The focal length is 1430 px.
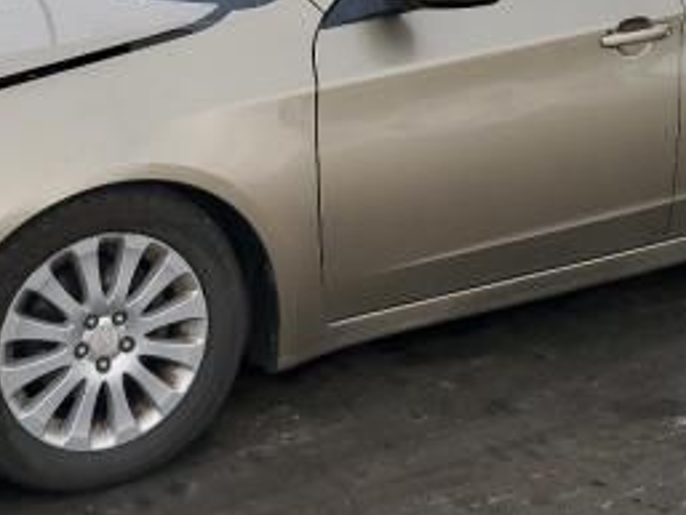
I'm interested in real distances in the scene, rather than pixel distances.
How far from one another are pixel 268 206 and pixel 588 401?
113 cm

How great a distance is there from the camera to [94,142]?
3037mm

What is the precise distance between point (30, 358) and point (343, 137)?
0.90 meters

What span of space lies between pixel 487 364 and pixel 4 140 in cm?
169

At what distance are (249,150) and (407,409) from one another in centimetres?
92

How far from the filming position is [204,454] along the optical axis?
11.5 feet

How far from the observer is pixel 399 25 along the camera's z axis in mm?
3494

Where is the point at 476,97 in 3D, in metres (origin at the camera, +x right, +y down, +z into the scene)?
(0.33, -0.40, 3.59)

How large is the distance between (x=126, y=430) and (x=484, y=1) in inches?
52.3

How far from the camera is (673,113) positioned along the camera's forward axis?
3986mm

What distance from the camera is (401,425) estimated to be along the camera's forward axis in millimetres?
3713

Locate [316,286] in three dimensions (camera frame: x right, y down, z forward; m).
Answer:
(-0.07, 0.07, 3.47)

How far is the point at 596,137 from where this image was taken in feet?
12.6

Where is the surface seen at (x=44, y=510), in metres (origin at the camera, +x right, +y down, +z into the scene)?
(-0.67, 0.57, 3.20)

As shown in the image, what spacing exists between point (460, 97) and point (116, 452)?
1204 mm

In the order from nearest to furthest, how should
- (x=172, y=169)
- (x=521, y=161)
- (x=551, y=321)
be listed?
1. (x=172, y=169)
2. (x=521, y=161)
3. (x=551, y=321)

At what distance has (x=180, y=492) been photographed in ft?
10.9

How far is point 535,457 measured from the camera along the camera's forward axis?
3570mm

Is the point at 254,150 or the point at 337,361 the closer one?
the point at 254,150

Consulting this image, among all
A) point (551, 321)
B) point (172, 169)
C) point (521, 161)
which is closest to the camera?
point (172, 169)

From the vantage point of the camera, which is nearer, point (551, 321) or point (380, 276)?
point (380, 276)

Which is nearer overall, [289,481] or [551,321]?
[289,481]

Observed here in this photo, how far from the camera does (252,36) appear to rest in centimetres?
332
